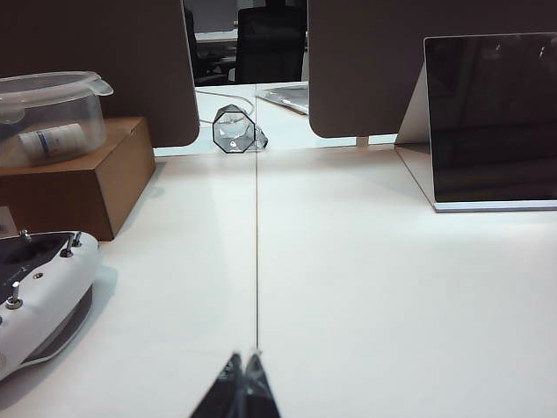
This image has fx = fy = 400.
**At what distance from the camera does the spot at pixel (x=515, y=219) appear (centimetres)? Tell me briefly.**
Depth: 48.6cm.

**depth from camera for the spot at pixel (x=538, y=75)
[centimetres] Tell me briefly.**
It's 53.6cm away.

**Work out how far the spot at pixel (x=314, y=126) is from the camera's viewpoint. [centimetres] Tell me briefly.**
Approximately 72.7cm.

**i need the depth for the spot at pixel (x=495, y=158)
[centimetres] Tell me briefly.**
Approximately 52.5cm.

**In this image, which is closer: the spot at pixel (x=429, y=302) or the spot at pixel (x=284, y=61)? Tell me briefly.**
The spot at pixel (x=429, y=302), by the look of it.

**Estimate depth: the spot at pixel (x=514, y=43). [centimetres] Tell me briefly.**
It's 54.1cm away.

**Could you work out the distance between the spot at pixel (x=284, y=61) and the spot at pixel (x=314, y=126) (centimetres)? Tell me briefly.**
My estimate is 171.5cm.

